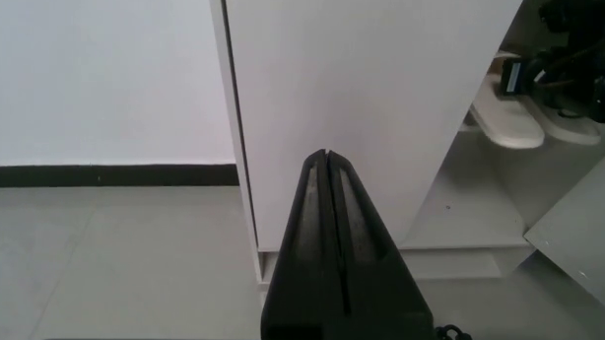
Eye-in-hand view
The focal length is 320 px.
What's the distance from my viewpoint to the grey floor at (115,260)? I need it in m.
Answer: 0.49 m.
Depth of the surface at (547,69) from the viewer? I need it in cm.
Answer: 28 cm.
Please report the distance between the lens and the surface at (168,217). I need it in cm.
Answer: 53 cm.
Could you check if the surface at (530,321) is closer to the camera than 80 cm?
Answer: Yes.
